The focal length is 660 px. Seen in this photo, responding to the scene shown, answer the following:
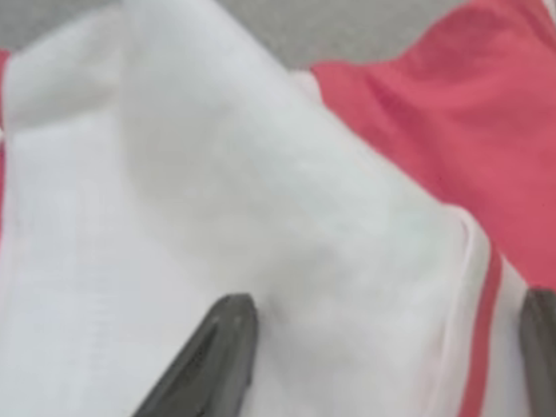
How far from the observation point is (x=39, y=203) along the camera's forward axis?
14.0cm

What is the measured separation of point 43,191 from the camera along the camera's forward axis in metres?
0.14

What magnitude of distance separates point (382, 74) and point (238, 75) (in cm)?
4.3

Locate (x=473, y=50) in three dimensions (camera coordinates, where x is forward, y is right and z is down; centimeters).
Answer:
(14.8, 4.4, -3.6)

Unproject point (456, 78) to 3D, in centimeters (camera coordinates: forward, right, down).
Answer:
(14.8, 4.1, -3.0)

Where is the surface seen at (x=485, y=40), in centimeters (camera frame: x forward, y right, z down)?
(14.7, 4.7, -3.8)

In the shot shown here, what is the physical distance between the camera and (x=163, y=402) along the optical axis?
8.6 centimetres

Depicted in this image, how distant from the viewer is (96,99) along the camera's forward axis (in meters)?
0.15

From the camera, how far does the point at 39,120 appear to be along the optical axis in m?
0.15

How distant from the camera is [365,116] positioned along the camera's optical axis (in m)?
0.15

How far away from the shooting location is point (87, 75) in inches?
5.88

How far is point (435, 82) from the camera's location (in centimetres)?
15.0

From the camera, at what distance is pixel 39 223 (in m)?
0.14
